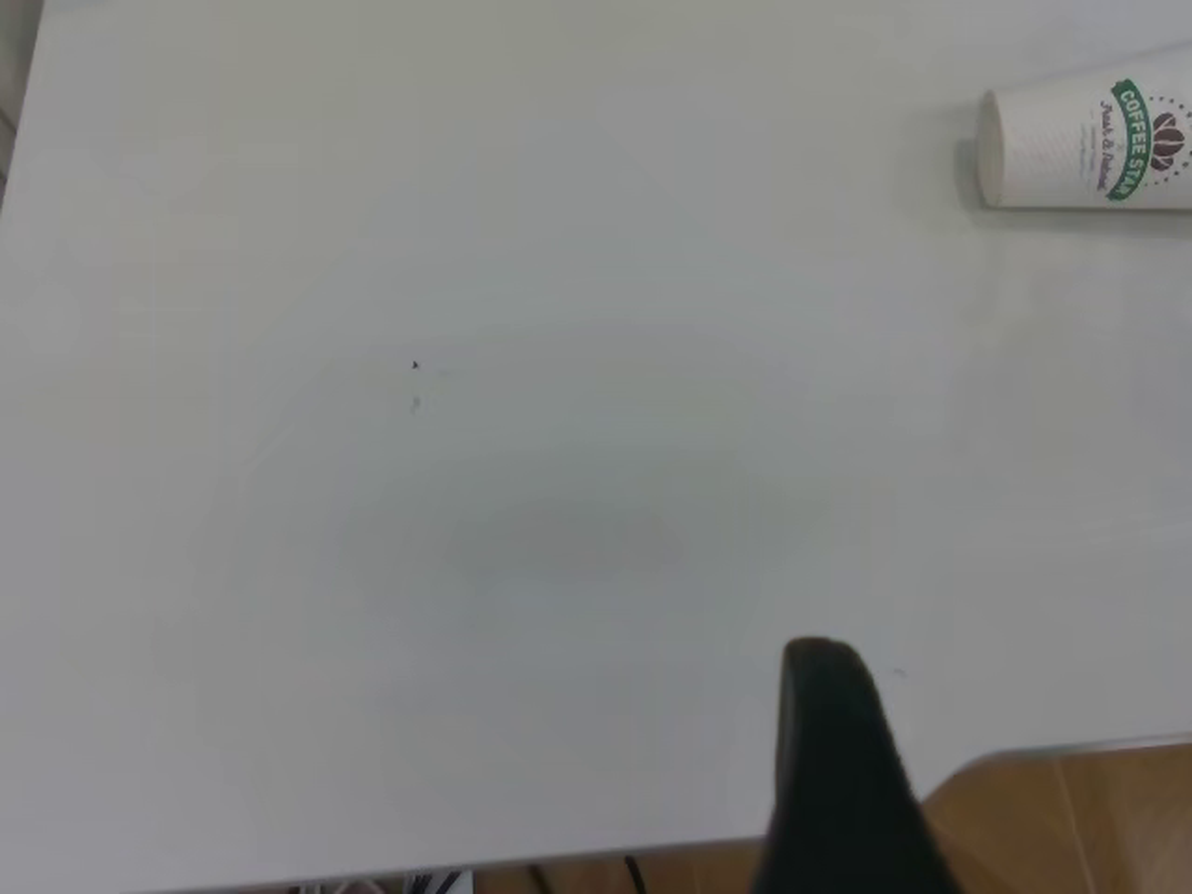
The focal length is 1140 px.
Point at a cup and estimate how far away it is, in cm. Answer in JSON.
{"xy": [1096, 146], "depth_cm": 53.2}
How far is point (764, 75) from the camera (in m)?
0.630
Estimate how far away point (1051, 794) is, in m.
1.222
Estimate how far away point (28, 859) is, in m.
0.452
